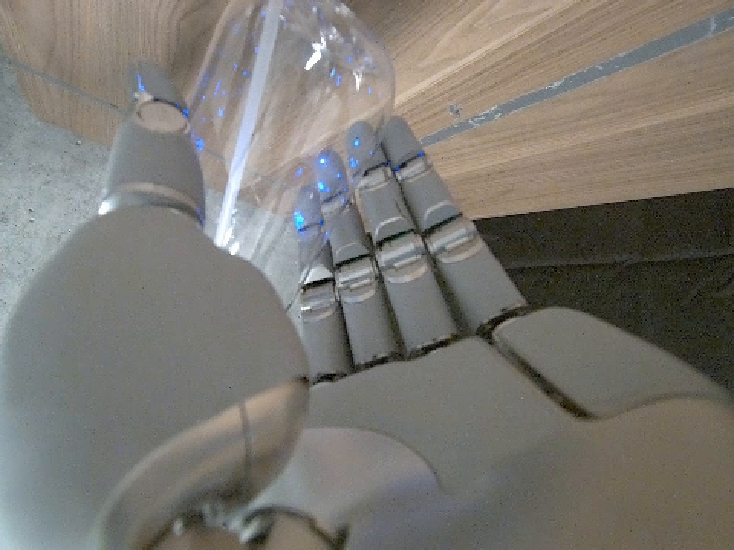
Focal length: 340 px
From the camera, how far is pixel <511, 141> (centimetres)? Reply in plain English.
Pixel <511, 141> lies at roughly 43.0 centimetres from the camera.
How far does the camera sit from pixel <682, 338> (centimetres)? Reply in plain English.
The estimated depth of pixel <682, 338> from the camera is 44.8 centimetres.
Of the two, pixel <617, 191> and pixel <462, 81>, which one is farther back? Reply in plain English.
Comparing pixel <617, 191> with pixel <462, 81>, the object at greater depth is pixel <617, 191>.
